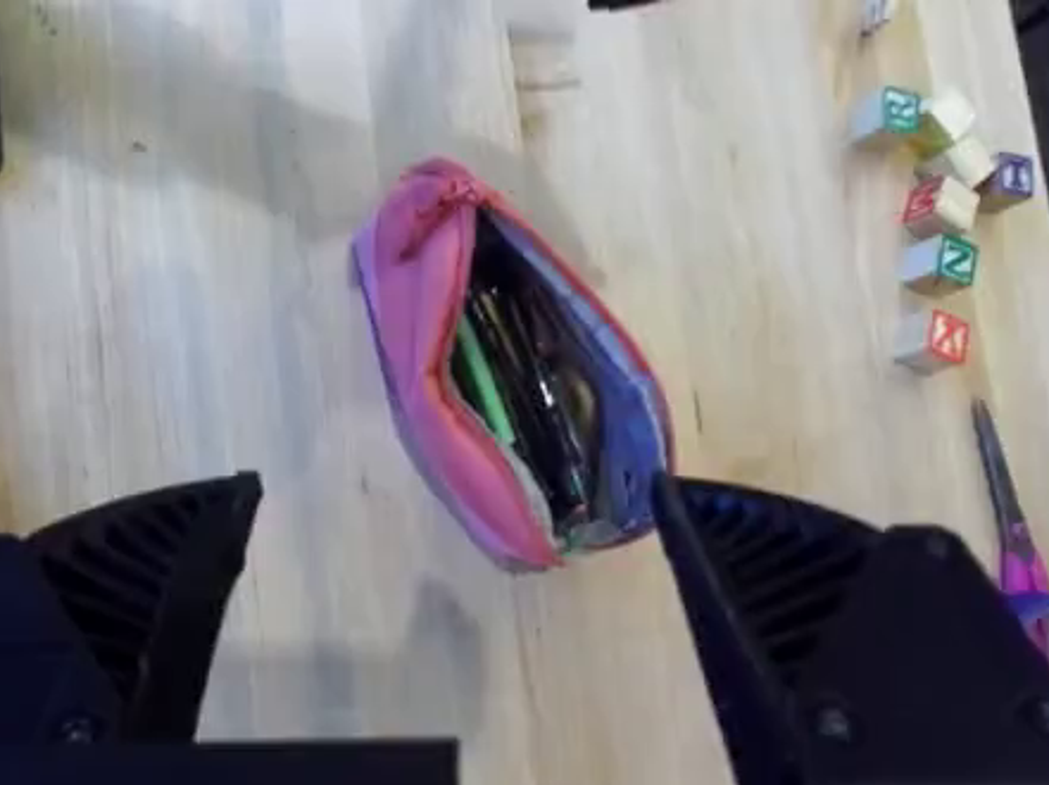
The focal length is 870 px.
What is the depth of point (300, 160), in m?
0.49
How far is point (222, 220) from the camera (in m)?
0.47
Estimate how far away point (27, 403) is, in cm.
43.6
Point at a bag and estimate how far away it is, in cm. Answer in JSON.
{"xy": [529, 407], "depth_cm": 47.0}
